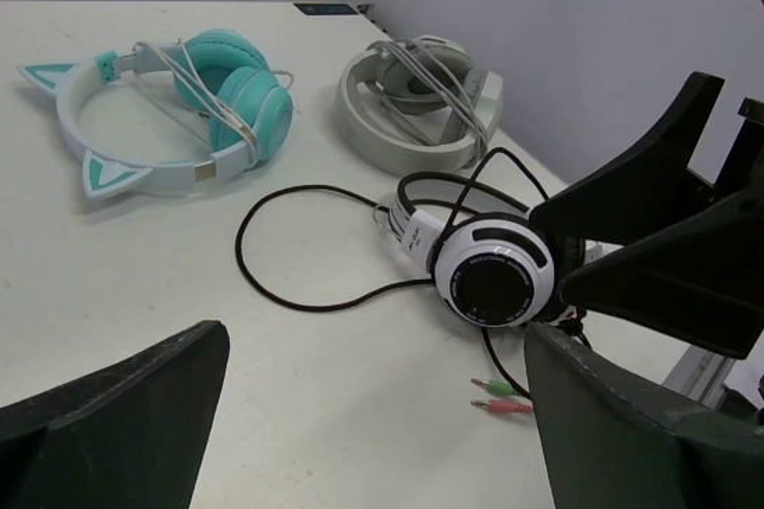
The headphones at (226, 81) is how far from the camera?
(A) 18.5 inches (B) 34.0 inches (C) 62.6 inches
A
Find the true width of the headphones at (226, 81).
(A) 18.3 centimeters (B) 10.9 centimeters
A
